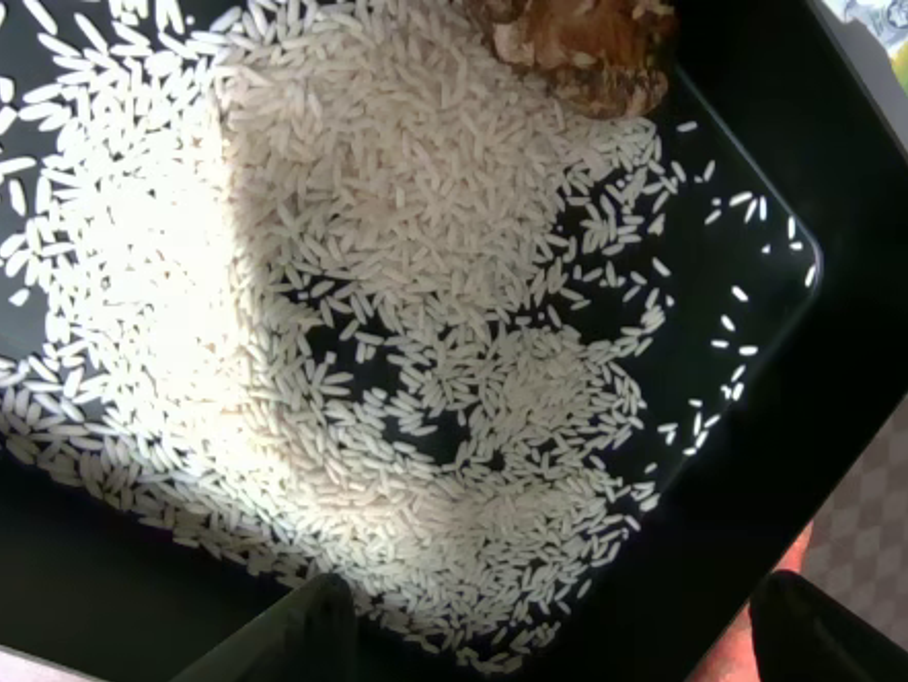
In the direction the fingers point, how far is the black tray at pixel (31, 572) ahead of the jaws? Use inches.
1 in forward.
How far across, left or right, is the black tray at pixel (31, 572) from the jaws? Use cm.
Approximately 10 cm left.
